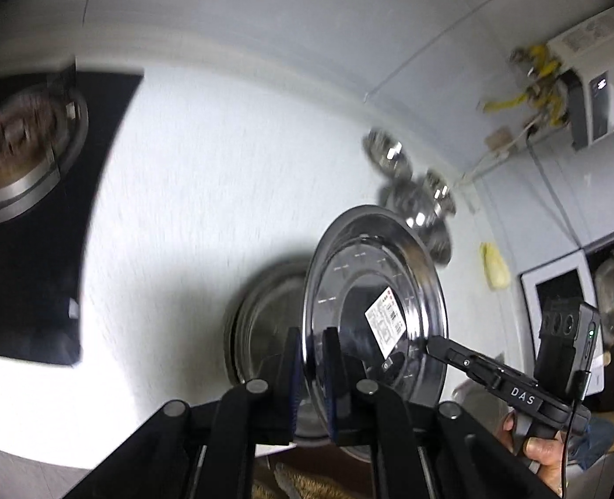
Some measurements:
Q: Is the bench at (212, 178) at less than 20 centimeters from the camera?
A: Nope
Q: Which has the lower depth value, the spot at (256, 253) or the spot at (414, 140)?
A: The spot at (256, 253)
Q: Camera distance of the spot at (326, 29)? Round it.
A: 32 centimeters
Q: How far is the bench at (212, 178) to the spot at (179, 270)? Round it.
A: 11 centimeters
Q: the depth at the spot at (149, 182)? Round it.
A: 24 centimeters
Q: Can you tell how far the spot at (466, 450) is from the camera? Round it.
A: 5 centimeters
